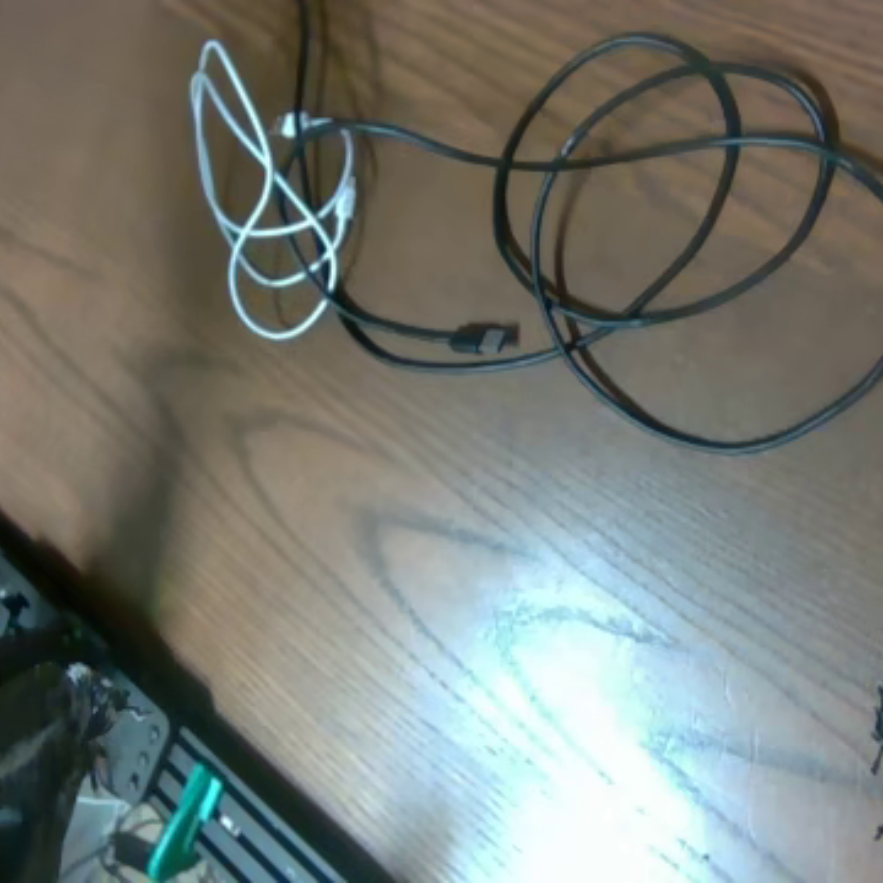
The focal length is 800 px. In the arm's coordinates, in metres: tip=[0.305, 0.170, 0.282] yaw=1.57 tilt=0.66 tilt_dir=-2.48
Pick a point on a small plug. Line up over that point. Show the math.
Small plug: pixel (486, 339)
Spot straight below the gripper: (750, 563)
Error right in the picture ≈ -0.128 m
Error up in the picture ≈ 0.112 m
Picture right, in the arm's axes = (cos(yaw), sin(yaw)) = (cos(1.57), sin(1.57)) = (0.001, 1.000)
Picture up, in the arm's axes = (-sin(yaw), cos(yaw)) = (-1.000, 0.001)
Move = error right × picture right + error up × picture up = -0.128 × (0.001, 1.000) + 0.112 × (-1.000, 0.001) = (-0.112, -0.128) m
Goal = tip + move = (0.305, 0.170) + (-0.112, -0.128) = (0.193, 0.042) m
Length of the move = √((-0.112)² + (-0.128)²) = 0.170 m
Lined up before the move (within 0.02 m)? 0.170 ≥ 0.02, so no
